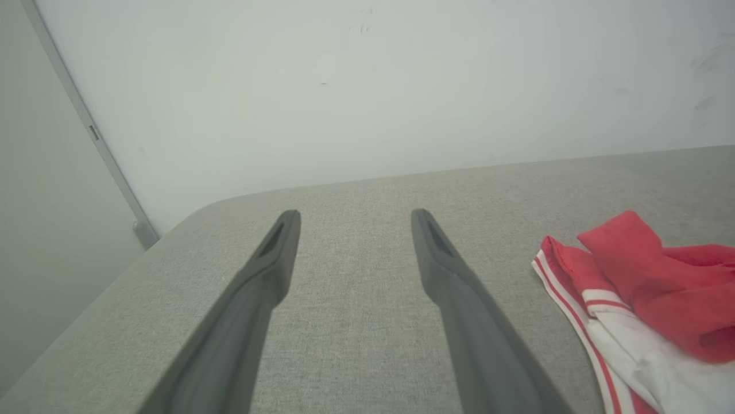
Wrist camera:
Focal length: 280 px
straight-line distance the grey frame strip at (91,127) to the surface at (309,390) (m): 0.890
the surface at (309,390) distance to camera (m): 0.204
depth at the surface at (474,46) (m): 0.574
